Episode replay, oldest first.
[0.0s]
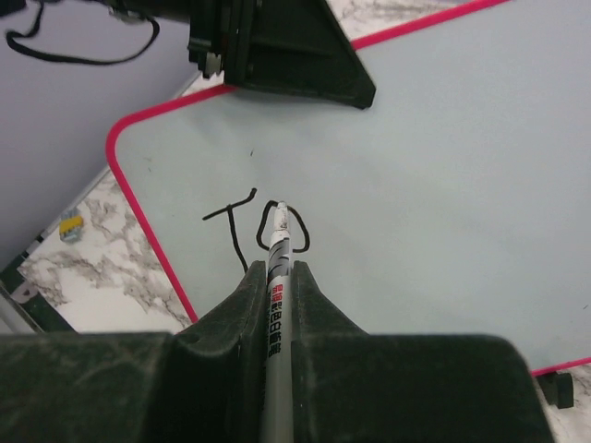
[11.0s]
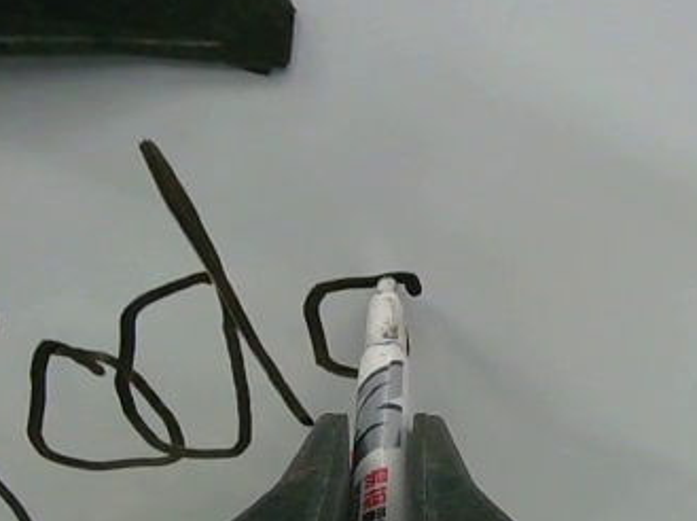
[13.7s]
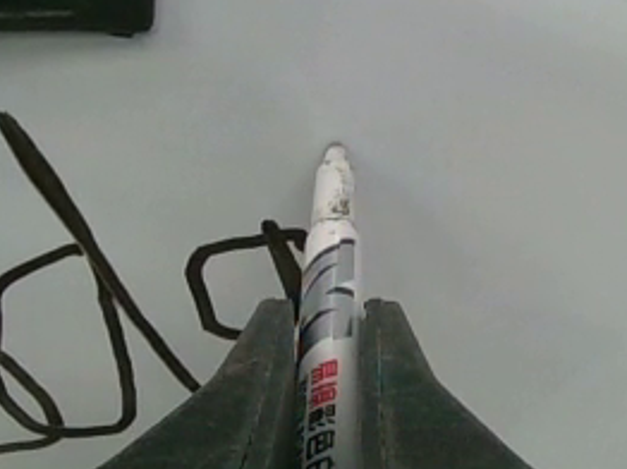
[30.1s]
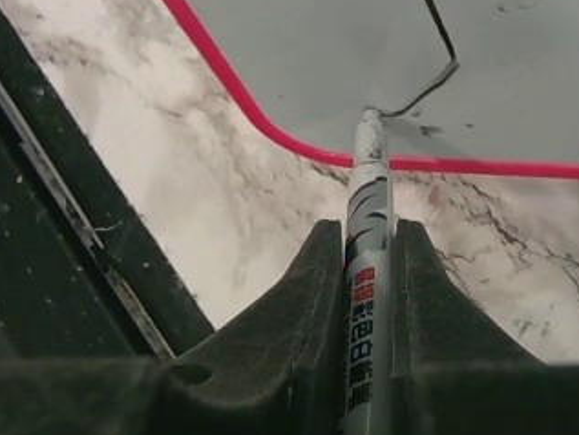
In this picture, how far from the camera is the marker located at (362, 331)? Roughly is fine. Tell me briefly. Depth: 108 millimetres.
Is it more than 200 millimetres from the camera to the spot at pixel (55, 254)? yep
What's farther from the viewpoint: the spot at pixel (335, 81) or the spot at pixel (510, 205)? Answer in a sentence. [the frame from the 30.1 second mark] The spot at pixel (510, 205) is deeper.
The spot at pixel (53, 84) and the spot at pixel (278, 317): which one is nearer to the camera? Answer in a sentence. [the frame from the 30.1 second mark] I'd say the spot at pixel (278, 317).
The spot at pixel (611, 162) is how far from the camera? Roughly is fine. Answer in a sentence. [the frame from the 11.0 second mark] The camera is 171 millimetres from the spot at pixel (611, 162).
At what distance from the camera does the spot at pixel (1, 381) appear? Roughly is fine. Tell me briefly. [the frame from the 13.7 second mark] Close to 207 millimetres.
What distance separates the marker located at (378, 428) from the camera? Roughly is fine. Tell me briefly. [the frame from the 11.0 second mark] About 133 millimetres from the camera.
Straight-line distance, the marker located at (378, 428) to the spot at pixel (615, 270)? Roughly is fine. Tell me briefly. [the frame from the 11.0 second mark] Estimated: 79 millimetres.
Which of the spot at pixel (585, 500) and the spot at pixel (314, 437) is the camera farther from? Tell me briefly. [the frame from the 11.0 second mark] The spot at pixel (585, 500), by depth.
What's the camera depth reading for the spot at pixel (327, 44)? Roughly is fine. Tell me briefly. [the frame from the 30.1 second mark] Estimated at 164 millimetres.
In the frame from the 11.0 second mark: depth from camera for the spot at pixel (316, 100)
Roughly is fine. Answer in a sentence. It's 164 millimetres away.
